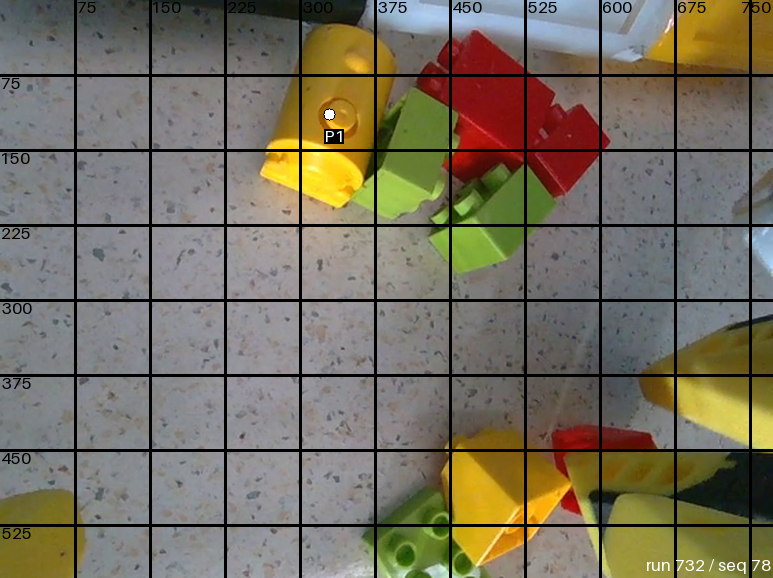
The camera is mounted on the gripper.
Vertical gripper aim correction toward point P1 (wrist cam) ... Up.
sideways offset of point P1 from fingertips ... 0.5 cm left.
